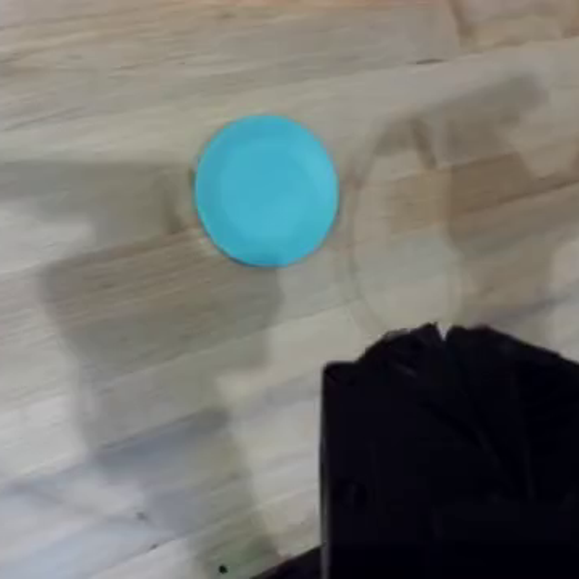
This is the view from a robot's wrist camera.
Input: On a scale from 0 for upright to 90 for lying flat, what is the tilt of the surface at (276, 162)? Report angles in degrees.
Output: 88
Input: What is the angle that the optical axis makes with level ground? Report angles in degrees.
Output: 70
